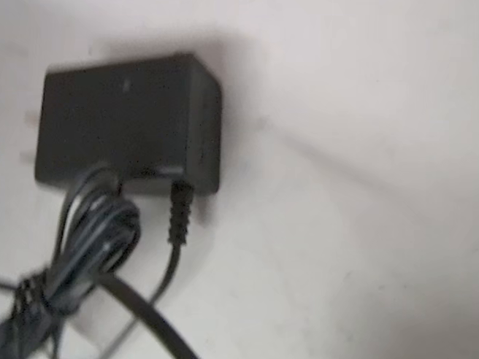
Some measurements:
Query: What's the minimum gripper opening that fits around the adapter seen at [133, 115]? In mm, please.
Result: 33 millimeters
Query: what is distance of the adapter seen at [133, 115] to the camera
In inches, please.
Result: 5.4 inches
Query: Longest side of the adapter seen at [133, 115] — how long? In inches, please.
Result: 2.1 inches
